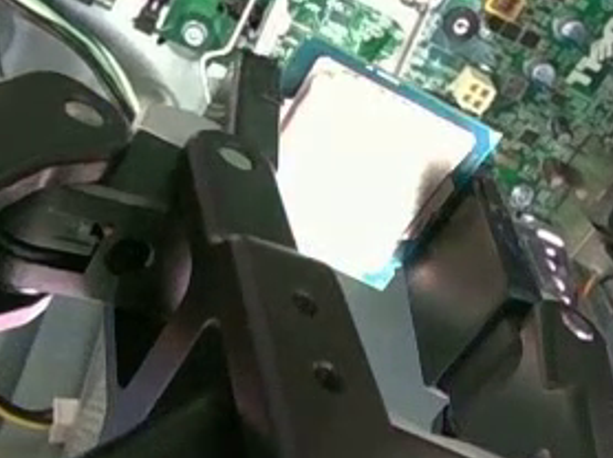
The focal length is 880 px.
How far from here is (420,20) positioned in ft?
0.923

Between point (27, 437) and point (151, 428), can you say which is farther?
point (27, 437)

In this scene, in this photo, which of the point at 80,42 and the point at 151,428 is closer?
the point at 151,428

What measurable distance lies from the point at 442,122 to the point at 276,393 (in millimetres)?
82

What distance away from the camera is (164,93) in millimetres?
310

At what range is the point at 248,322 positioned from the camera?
0.268 ft

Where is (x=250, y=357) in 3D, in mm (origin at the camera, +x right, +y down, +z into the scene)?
(-5, 12, 79)

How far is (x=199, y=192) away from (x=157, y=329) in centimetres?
2.1

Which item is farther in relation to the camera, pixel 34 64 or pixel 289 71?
pixel 34 64

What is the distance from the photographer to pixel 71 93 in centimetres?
10.9

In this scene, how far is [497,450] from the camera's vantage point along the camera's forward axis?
110 millimetres

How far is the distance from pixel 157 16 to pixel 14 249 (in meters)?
0.186

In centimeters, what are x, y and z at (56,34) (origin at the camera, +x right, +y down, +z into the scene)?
(-8.4, -6.5, 28.9)

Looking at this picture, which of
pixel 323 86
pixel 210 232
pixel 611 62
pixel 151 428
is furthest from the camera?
pixel 611 62

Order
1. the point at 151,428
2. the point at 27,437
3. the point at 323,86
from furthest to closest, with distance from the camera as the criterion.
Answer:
the point at 27,437
the point at 323,86
the point at 151,428

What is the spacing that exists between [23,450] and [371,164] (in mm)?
172

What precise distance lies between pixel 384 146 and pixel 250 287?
0.067m

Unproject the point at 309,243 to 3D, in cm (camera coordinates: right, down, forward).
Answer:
(0.1, 0.3, 15.6)

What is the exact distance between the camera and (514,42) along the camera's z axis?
0.957ft

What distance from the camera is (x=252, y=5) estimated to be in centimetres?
28.0

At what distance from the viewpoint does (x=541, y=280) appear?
131mm

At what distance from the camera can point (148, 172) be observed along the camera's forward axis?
4.39 inches

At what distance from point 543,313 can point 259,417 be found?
0.059m
